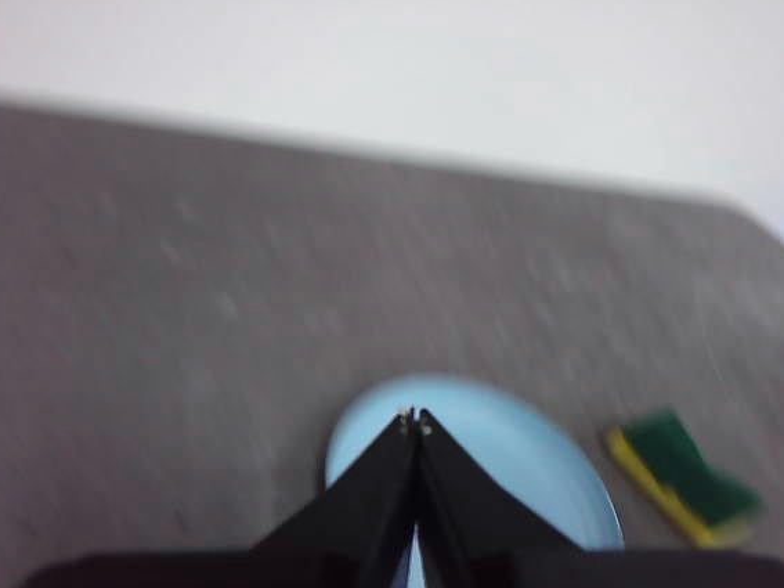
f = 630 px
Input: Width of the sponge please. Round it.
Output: 5 centimetres
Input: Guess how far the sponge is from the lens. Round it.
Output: 48 centimetres
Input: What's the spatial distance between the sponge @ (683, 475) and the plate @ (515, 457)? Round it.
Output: 14 centimetres
